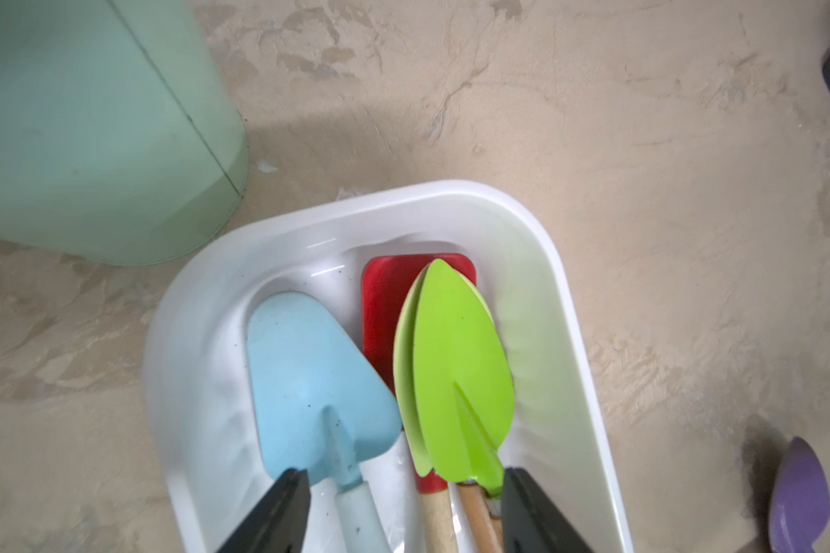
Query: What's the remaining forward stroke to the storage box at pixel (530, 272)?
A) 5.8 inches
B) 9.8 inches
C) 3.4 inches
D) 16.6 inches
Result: C)
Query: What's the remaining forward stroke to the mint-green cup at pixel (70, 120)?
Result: 0.7 inches
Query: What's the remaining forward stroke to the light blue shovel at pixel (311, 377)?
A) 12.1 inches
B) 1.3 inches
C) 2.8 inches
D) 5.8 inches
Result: C)
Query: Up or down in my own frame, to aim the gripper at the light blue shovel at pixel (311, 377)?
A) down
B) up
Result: A)
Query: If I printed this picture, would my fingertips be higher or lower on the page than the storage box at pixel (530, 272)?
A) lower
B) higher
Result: A)
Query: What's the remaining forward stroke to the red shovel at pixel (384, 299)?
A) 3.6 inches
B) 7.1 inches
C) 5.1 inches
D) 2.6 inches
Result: A)
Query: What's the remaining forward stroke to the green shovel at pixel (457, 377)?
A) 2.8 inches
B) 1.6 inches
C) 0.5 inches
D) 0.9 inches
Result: A)
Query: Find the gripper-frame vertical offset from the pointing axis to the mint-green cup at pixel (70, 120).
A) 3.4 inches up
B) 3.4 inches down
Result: A)
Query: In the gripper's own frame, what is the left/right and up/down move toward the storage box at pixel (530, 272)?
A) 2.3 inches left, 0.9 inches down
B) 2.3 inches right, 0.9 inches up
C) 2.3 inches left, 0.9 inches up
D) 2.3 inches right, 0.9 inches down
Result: B)
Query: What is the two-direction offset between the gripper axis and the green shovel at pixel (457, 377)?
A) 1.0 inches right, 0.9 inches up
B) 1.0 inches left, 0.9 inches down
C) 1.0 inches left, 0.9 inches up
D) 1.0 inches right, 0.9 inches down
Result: D)
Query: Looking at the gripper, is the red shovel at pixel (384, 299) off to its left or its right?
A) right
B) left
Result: B)
